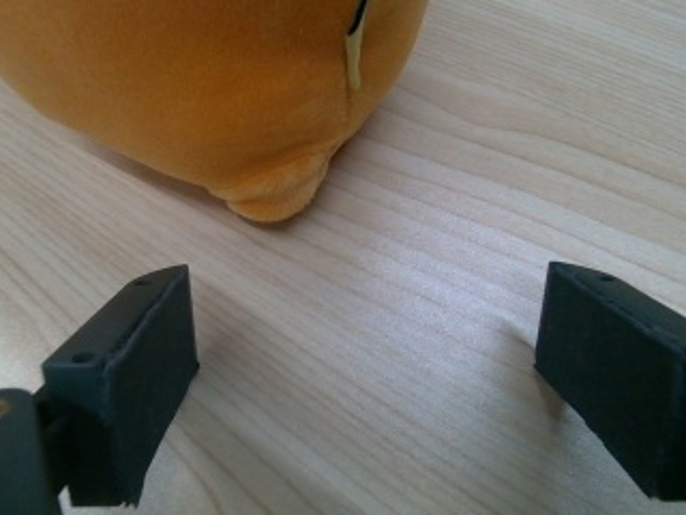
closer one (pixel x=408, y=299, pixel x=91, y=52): pixel x=91, y=52
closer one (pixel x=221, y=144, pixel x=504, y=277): pixel x=221, y=144
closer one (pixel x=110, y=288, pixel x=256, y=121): pixel x=256, y=121
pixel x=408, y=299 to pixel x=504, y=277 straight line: 0.025 m
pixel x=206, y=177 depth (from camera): 0.098 m
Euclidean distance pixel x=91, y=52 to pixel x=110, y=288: 0.057 m
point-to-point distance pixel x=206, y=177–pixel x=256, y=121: 0.020 m
